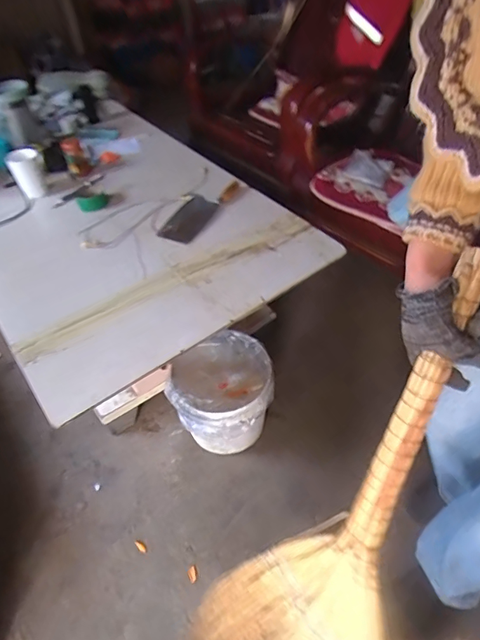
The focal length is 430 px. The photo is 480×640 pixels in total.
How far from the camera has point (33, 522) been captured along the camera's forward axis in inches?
42.93

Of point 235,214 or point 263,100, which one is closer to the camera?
point 235,214

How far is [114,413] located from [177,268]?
0.42 m

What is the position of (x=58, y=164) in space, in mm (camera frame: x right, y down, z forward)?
(-540, -463, 1269)

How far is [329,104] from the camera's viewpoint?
1532 mm

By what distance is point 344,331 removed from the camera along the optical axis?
4.720 ft

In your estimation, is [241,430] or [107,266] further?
[107,266]

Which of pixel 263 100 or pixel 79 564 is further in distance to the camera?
pixel 263 100

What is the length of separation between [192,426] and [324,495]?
0.41 metres

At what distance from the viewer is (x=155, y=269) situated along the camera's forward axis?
1026 mm

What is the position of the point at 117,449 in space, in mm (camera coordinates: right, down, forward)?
(-336, 355, 1169)

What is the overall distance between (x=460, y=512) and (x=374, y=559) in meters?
0.28

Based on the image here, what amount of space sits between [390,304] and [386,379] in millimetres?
258

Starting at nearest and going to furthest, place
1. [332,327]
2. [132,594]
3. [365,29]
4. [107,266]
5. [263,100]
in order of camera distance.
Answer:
[132,594] → [107,266] → [332,327] → [365,29] → [263,100]

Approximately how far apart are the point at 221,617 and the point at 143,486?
0.44m

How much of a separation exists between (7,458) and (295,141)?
4.917 feet

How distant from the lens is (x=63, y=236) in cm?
110.2

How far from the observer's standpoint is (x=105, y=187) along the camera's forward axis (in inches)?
49.12

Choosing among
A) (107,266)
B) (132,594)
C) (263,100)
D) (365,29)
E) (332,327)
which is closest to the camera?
(132,594)

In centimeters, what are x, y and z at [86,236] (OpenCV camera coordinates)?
(-40.3, -21.9, 112.3)

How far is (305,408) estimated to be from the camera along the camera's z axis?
1.34 m

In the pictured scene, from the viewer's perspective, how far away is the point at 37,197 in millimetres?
1198

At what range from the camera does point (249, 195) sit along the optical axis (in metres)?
1.27
